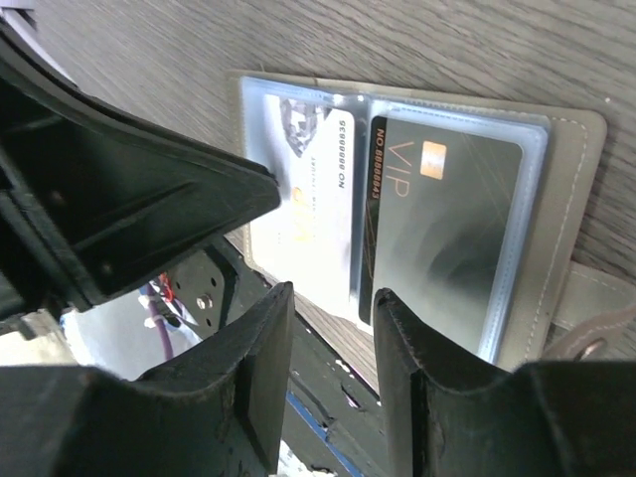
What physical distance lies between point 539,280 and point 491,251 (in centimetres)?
1.7

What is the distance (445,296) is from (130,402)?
0.124 m

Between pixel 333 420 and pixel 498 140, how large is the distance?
182 mm

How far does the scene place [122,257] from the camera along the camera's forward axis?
0.531ft

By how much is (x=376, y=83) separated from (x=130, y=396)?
0.448 ft

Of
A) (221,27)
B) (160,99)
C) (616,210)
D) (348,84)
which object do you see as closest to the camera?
(616,210)

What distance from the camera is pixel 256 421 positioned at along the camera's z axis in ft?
0.269

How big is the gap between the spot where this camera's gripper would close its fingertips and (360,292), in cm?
3.3

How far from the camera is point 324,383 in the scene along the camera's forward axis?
23.5 centimetres

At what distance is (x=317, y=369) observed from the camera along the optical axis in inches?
9.29

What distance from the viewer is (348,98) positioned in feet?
0.514

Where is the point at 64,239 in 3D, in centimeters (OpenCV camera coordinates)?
(-8.0, 0.1, 13.9)

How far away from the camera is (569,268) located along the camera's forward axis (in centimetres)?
12.1

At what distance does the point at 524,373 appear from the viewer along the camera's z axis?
0.035 meters

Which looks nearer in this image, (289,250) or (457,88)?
(457,88)

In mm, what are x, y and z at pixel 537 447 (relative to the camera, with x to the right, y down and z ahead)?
(17, 17, 33)

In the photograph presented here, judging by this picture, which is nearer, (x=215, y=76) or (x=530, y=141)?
(x=530, y=141)

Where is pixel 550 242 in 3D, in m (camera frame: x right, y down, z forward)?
(0.069, 0.001, 0.123)

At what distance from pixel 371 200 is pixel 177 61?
0.503ft

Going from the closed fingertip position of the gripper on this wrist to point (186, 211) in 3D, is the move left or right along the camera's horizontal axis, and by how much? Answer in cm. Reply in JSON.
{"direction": "left", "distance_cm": 5.5}

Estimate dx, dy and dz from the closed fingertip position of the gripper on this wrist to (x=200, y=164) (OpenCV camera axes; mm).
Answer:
(-48, -47, 13)

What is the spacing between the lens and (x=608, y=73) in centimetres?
10.1

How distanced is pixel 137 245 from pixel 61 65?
30.6 cm

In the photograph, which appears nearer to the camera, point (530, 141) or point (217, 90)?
point (530, 141)

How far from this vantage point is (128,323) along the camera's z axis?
1.502ft

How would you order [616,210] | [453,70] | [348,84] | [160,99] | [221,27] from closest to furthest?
[616,210] → [453,70] → [348,84] → [221,27] → [160,99]

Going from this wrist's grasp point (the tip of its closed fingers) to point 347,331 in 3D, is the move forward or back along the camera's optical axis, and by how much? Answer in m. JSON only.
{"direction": "forward", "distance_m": 0.058}
